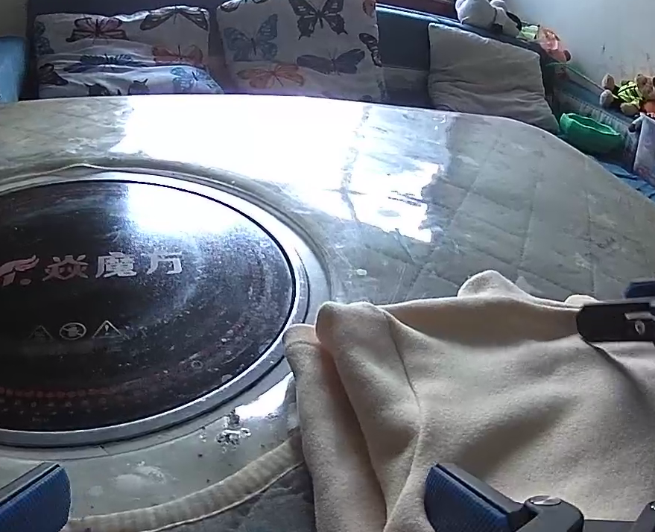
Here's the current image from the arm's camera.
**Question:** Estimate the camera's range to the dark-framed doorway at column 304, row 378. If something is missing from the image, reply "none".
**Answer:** none

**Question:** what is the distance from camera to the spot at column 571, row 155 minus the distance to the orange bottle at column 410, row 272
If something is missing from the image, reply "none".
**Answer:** none

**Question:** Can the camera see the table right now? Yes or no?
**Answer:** Yes

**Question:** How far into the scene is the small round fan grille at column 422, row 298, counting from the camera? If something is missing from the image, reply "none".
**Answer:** none

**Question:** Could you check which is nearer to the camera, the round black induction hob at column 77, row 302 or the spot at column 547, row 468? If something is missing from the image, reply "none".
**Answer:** The spot at column 547, row 468

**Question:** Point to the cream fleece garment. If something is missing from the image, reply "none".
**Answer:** column 529, row 407

